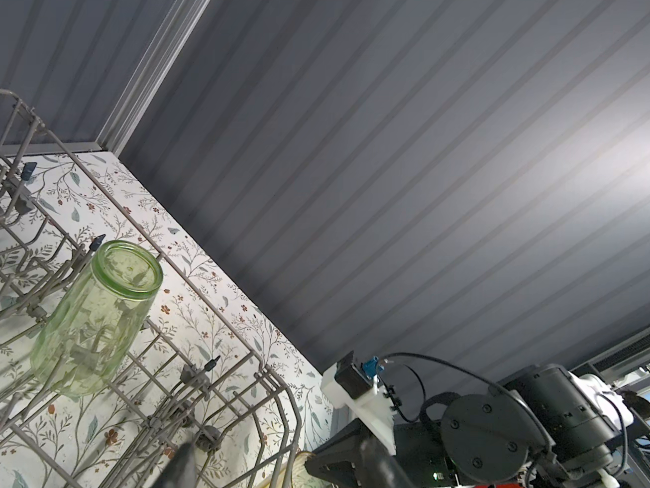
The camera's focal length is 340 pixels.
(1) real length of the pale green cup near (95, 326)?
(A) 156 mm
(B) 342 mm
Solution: A
